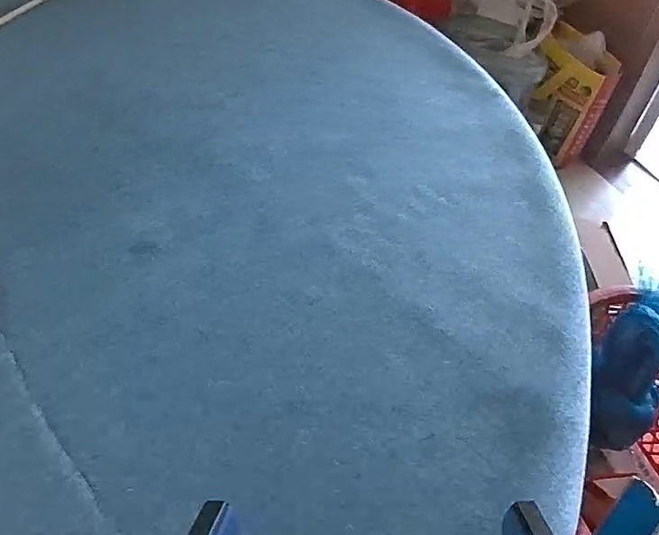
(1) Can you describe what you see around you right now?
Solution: I'm looking down at a wide surface with a curved edge, covered in blue fabric, with nothing resting on the main part of it. Beyond its right side there is some clutter on the floor, including bags, a yellow and orange box and a red basket. The tips of my gripper show at the bottom of the view.
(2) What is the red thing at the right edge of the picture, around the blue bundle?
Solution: It's a red plastic basket with an openwork side.
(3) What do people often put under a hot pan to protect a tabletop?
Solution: A trivet
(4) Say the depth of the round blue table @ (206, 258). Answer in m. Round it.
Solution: 0.26 m
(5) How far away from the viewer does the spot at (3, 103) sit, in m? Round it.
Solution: 0.34 m
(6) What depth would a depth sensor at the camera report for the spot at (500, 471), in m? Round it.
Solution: 0.20 m
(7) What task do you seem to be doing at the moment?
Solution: Nothing clear; just hovering over a surface
